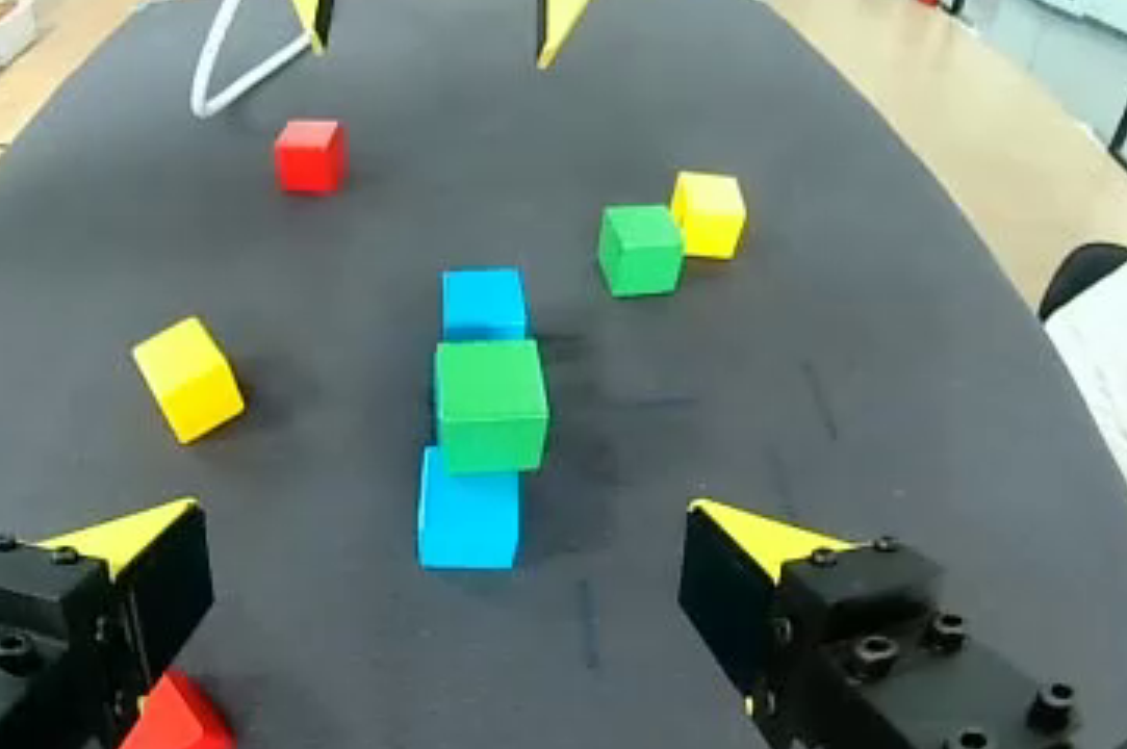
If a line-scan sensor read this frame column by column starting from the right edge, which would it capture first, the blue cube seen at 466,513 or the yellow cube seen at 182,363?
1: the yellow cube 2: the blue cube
2
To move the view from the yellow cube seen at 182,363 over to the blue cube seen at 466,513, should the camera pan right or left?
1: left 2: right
2
